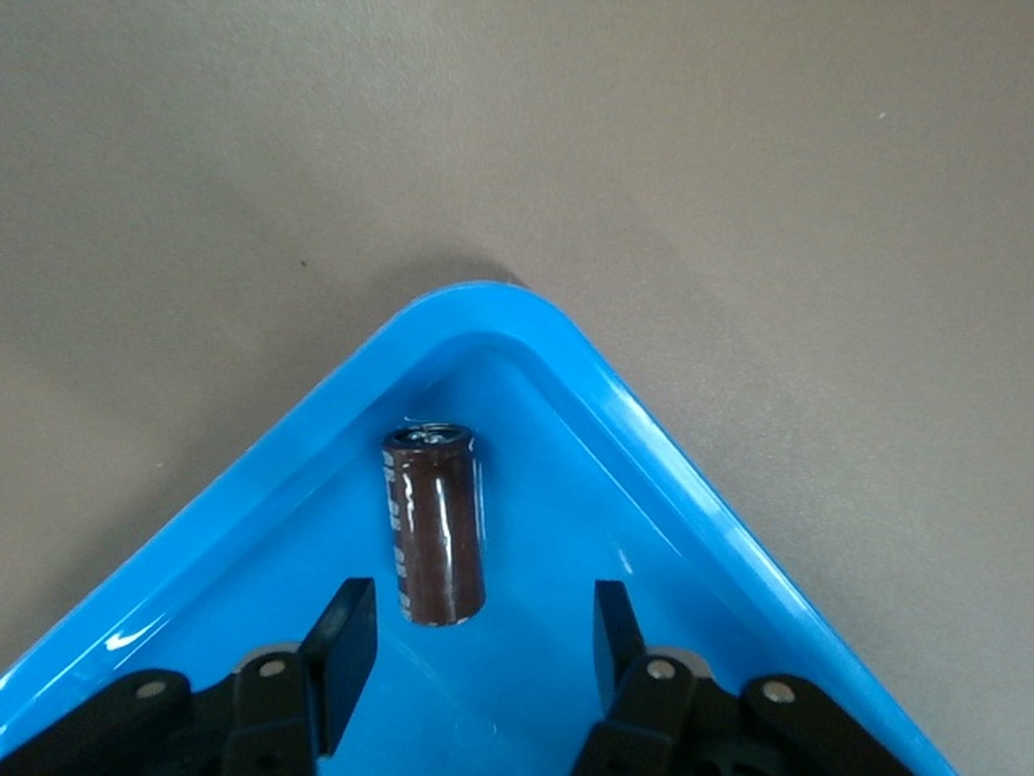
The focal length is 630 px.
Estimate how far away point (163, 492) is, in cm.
22.3
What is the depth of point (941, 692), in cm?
24.6
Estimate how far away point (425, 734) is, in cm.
24.6
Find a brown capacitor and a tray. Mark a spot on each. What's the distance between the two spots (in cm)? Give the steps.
Brown capacitor: at (432, 521), depth ≈ 19.8 cm
Tray: at (711, 503), depth ≈ 19.4 cm
Difference across the image ≈ 8.7 cm
Depth difference = 19.8 - 19.4 = 0.4 cm
Total distance = √(difference across the image² + depth difference²) = √(8.7² + 0.4²) = 8.7 cm
